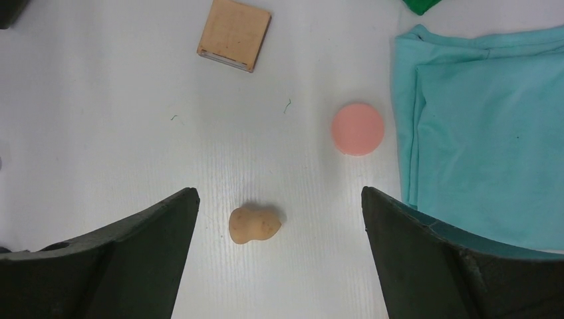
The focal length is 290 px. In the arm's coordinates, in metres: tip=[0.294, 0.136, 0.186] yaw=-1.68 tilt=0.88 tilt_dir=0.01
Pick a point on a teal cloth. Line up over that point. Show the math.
Teal cloth: pixel (478, 86)
Where the gripper would land: (300, 172)
Offset right in the image ≈ 0.174 m
Offset up in the image ≈ 0.086 m
Image right, in the arm's axes = (cos(yaw), sin(yaw)) = (cos(-1.68), sin(-1.68)) = (-0.109, -0.994)
Image up, in the arm's axes = (-sin(yaw), cos(yaw)) = (0.994, -0.109)
Move = offset right × image right + offset up × image up = 0.174 × (-0.109, -0.994) + 0.086 × (0.994, -0.109) = (0.067, -0.182) m
New position = tip + move = (0.294, 0.136) + (0.067, -0.182) = (0.361, -0.046) m
Length of the move = √(0.067² + (-0.182)²) = 0.194 m
Lined up before moving (within 0.02 m)? 0.194 ≥ 0.02, so no
